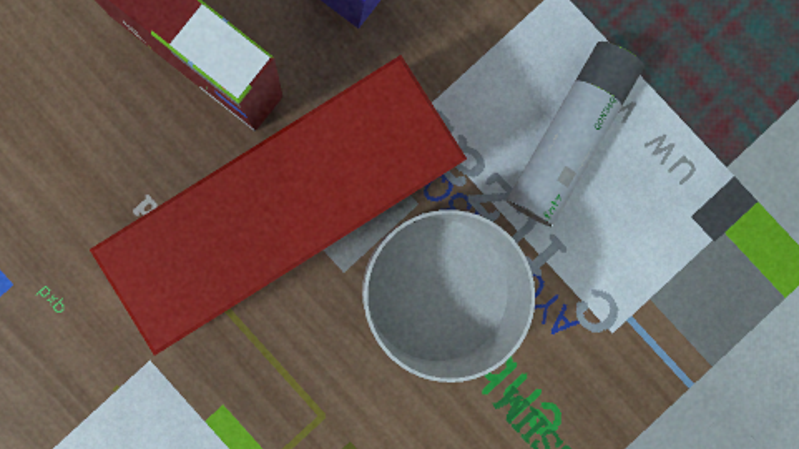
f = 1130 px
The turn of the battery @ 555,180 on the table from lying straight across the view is 60 degrees.
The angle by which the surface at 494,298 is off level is 0 degrees.
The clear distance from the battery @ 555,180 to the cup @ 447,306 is 1.3 cm.
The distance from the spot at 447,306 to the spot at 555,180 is 5.8 cm.
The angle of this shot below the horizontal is 86 degrees.
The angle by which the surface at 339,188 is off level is 0 degrees.
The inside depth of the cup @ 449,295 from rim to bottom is 3.6 cm.
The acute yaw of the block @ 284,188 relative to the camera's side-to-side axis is 32 degrees.
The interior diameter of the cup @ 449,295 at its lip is 5.2 cm.
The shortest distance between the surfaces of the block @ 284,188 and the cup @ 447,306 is 0.7 cm.
